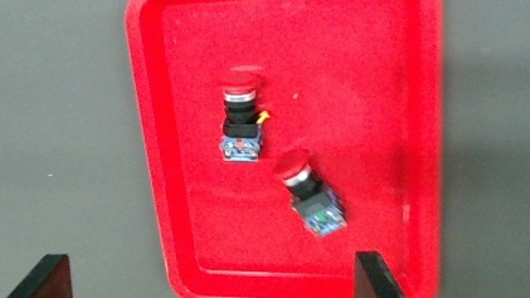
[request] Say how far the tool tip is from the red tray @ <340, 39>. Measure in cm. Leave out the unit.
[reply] 30.5
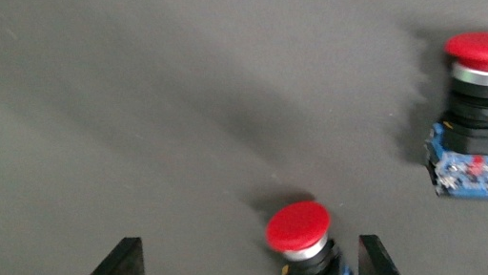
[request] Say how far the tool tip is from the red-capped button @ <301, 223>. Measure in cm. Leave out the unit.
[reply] 5.0
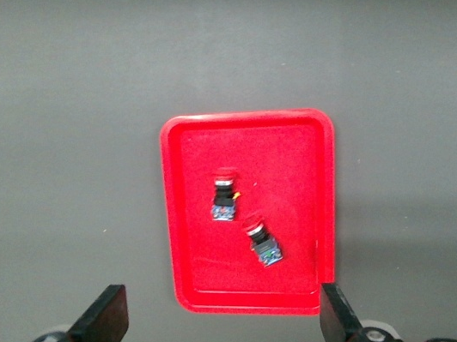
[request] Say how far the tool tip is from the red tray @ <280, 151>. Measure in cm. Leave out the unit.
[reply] 38.6
